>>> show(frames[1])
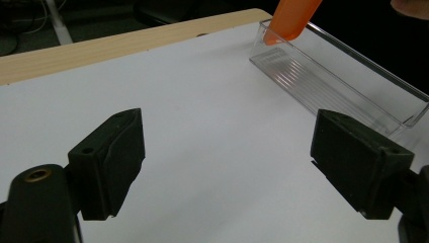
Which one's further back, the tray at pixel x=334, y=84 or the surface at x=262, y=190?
The tray at pixel x=334, y=84
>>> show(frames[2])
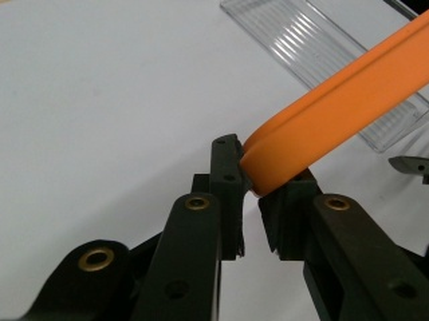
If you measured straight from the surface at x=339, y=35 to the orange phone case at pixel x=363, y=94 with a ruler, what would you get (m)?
0.330 m
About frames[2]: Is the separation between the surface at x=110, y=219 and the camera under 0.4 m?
Yes
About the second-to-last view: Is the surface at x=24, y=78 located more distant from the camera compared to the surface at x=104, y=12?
No
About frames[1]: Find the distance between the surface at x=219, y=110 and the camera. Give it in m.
0.325 m
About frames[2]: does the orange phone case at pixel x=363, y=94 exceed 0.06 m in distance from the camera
Yes
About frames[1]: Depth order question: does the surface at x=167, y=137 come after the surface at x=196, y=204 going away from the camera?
Yes
